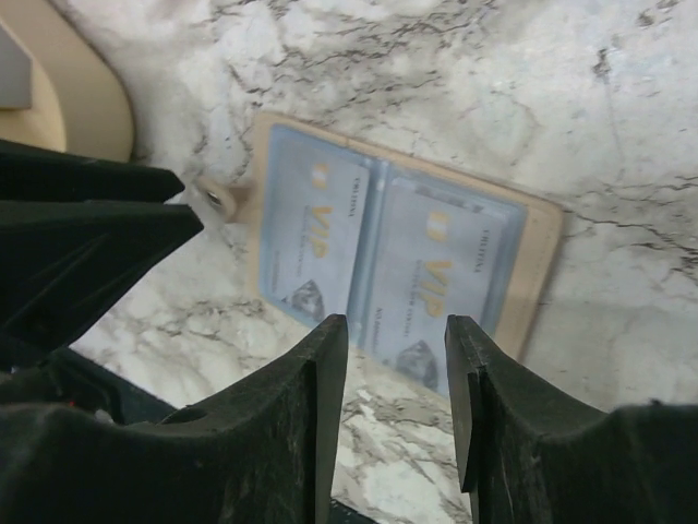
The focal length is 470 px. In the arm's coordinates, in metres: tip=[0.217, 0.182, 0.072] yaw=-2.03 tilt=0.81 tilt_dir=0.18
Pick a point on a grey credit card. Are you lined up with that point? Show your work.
Grey credit card: pixel (319, 188)
Spot straight below the gripper: (475, 279)
Error right in the picture ≈ -0.085 m
Error up in the picture ≈ 0.034 m
Picture right, in the arm's axes = (cos(yaw), sin(yaw)) = (cos(-2.03), sin(-2.03)) = (-0.443, -0.896)
Picture up, in the arm's axes = (-sin(yaw), cos(yaw)) = (0.896, -0.443)
Move = error right · picture right + error up · picture up = -0.085 · (-0.443, -0.896) + 0.034 · (0.896, -0.443) = (0.068, 0.061) m
Goal = tip + move = (0.217, 0.182) + (0.068, 0.061) = (0.285, 0.243) m
Distance to move = √(0.068² + 0.061²) = 0.091 m
Lined up (within 0.02 m)? 0.091 ≥ 0.02, so no
